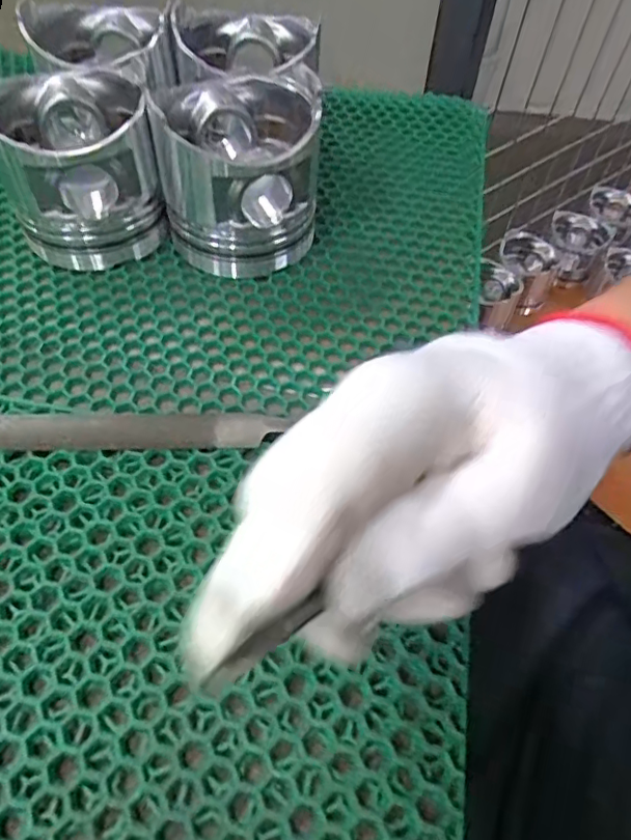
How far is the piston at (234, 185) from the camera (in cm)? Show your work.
Endpoints: (237, 73), (237, 279)
True span ≈ 12.2 cm
Apparent span = 279 - 73 = 206 px
Focal length ≈ 580 px
Depth = focal length × true span / apparent span = 580 × 12.2 / 206 = 34.3 cm
